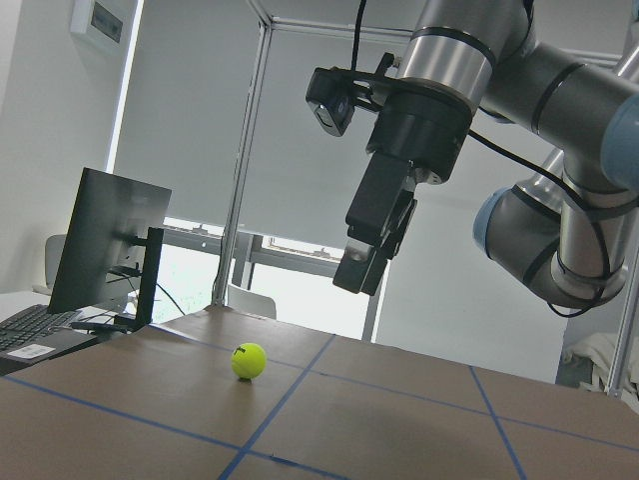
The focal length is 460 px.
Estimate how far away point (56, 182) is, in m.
2.41
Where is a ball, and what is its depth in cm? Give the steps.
Location: (250, 355)
Edges: (236, 348), (261, 372)
Size in the image = sqrt((261 - 236)^2 + (372 - 348)^2) = 35 px
Physical size ≈ 6.7 cm
Distance = focal length * physical size / size in the image = 460 * 6.7 / 35 = 88.1 cm
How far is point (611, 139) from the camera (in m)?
0.36
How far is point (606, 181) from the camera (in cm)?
40.9
